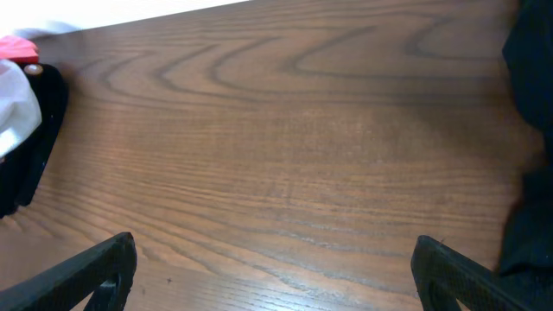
[request] What's the distance from my viewpoint to the wooden table at pixel (301, 130)? A rough figure will do. Reply in plain English.
[reply] I'd estimate 309 mm.
[request] Calculate the distance from the point at (19, 148) to the wooden table at pixel (301, 130). A rough figure will do. Reply in plain English.
[reply] My estimate is 438 mm.
[request] Which lies at a shorter distance from the camera: the point at (19, 148) or the point at (274, 244)? Reply in plain English.
[reply] It's the point at (274, 244).
[request] distance camera the point at (179, 141)
A rough figure will do. Reply in plain English.
[reply] About 364 mm from the camera.
[request] How far is the point at (445, 15) from me, looking through this camera? A rough figure will do. Reply in plain English.
[reply] Roughly 284 mm from the viewpoint.
[request] What is the true 3D distance from the point at (84, 167) to the point at (179, 141)? A rough figure will do. Reply in plain English.
[reply] Approximately 171 mm.
